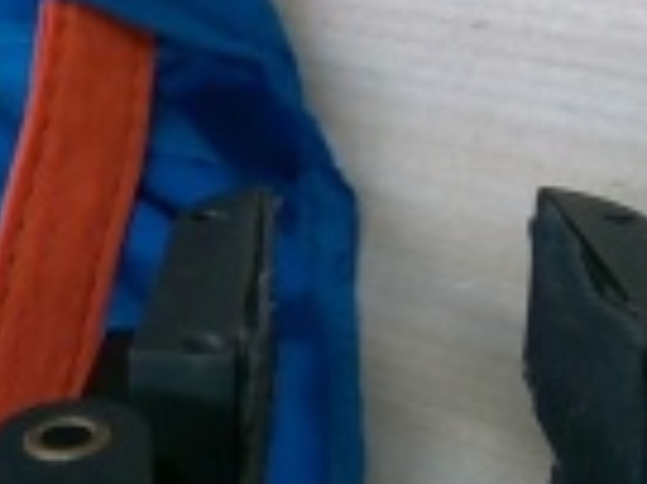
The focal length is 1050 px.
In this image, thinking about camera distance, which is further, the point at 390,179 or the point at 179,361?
the point at 390,179

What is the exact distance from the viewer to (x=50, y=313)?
97 millimetres

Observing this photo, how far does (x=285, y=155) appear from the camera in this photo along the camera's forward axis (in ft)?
0.453

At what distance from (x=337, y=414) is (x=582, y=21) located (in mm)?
59

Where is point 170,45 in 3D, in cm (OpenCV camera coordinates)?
(-1.8, -2.3, 12.2)

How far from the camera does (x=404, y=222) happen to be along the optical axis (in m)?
0.136

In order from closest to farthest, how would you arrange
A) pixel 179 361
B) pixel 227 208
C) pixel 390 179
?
pixel 179 361, pixel 227 208, pixel 390 179

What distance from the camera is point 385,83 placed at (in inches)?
5.56

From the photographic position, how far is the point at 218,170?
0.135 metres

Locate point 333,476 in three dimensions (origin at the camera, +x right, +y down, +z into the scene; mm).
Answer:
(1, 29, 131)

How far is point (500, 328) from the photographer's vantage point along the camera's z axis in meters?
0.129

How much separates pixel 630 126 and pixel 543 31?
0.017 metres

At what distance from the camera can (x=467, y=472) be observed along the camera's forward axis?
127 millimetres

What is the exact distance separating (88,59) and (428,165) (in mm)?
47

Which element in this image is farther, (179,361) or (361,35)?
(361,35)

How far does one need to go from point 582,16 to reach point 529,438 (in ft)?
0.176

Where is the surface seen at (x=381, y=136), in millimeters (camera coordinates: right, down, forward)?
(8, -14, 140)

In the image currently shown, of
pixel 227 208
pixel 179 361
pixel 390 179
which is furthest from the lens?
pixel 390 179

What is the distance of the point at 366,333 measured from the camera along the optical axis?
0.136 m

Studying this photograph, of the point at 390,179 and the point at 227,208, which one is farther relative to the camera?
the point at 390,179

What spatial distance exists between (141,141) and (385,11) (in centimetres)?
5.0

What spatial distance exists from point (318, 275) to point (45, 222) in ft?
0.132

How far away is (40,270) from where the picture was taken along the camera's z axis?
0.340 ft
